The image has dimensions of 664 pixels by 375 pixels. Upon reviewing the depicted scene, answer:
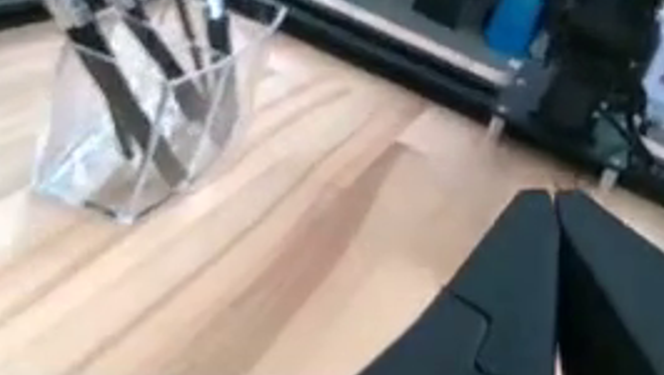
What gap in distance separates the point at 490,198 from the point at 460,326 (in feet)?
1.72

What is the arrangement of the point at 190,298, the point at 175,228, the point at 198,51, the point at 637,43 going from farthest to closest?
the point at 637,43 → the point at 198,51 → the point at 175,228 → the point at 190,298

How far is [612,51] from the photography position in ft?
2.12

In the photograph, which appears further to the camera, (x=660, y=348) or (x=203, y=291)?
(x=203, y=291)

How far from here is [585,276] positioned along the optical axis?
81mm

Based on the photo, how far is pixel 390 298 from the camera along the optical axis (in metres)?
0.44

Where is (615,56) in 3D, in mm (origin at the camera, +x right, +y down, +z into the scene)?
(238, -109, 649)

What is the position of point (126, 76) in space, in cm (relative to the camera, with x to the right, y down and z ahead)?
(-9.7, -5.4, 40.8)

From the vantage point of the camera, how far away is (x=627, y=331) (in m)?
0.07

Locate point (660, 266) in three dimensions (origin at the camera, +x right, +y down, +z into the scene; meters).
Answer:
(0.033, 0.008, 0.078)

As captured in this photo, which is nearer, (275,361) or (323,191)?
(275,361)

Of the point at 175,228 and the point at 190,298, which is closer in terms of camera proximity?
the point at 190,298

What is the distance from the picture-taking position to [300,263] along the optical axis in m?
0.45

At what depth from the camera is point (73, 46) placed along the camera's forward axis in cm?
39.6

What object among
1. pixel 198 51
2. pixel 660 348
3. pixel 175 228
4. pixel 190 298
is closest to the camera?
pixel 660 348

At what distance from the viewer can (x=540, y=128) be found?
2.257ft

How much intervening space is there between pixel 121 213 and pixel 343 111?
0.24 m

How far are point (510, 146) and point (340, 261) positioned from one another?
28.2 centimetres

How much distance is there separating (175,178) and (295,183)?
0.08m

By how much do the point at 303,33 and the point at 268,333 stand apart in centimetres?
41.5

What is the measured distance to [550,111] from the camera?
69.4cm

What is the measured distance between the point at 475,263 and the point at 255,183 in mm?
426

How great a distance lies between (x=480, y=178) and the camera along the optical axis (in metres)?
0.61
